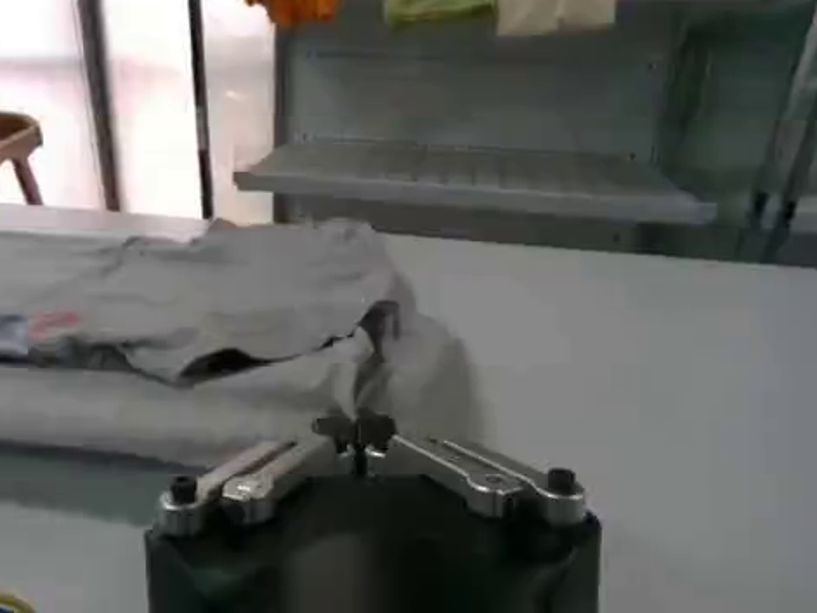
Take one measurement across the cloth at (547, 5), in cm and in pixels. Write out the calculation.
Physical span ≈ 18.4 cm
Edges: (498, 5), (614, 5)
Span in the image = 614 − 498 = 116 px
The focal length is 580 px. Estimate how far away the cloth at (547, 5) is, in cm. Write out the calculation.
Distance from the camera = focal length × physical span / span in the image = 580 × 18.4 / 116 = 92.0 cm
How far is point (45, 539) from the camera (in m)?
0.223
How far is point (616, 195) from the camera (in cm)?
104.8
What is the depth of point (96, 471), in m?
0.262
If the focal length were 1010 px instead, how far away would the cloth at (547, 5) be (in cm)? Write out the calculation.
Distance from the camera = focal length × physical span / span in the image = 1010 × 18.4 / 116 = 160.2 cm
